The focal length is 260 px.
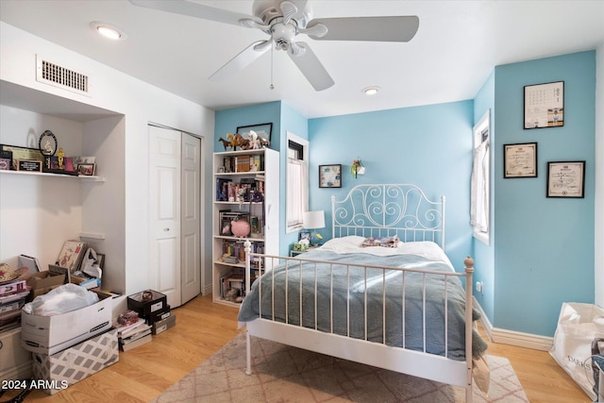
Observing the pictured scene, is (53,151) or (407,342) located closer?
(407,342)

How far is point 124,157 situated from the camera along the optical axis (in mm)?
2650

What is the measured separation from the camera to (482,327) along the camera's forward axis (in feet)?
8.96

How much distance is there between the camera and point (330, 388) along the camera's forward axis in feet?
6.09

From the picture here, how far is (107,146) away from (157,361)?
212 cm

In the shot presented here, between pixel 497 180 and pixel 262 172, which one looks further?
pixel 262 172

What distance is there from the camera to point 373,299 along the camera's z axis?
1.70 meters

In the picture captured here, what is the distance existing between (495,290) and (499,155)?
1252 mm

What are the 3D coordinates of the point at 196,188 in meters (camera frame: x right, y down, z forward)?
(-1.41, -0.18, 3.54)

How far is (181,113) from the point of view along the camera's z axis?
3229mm

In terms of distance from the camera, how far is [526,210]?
7.73 feet

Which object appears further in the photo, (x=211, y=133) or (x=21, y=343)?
(x=211, y=133)

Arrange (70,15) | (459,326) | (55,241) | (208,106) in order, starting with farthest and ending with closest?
(208,106) > (55,241) > (70,15) > (459,326)

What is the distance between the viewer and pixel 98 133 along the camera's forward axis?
2773mm

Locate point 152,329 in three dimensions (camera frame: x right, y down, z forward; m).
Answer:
(-1.46, 1.25, 2.58)

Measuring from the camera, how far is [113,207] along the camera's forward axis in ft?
8.83

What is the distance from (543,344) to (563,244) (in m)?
0.89

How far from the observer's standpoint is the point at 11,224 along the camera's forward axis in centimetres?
235

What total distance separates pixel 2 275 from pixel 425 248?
3761 millimetres

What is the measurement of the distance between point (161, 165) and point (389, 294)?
275 cm

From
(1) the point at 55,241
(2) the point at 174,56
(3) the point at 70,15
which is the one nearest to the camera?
(3) the point at 70,15

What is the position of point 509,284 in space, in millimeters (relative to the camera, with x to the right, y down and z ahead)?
(1892, 758, 2412)

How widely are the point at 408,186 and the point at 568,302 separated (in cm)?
189
